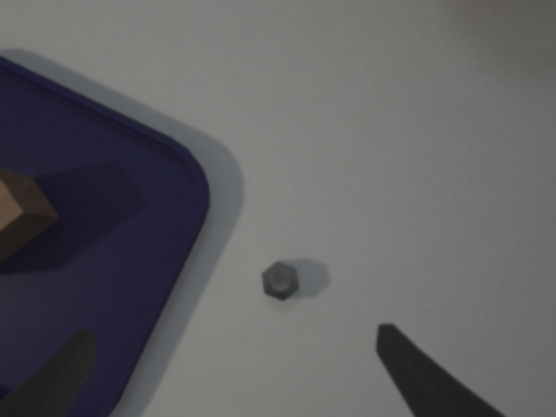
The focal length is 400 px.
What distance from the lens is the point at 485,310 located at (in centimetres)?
22.5

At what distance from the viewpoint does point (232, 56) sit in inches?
9.39

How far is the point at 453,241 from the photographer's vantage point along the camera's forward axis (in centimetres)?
22.8

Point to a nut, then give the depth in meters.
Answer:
(286, 292), 0.214 meters

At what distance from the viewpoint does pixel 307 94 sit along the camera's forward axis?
0.237 m

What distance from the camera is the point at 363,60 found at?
0.239 m

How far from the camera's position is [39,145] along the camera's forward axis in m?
0.229

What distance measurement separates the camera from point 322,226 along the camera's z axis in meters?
0.229

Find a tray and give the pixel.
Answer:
(59,275)
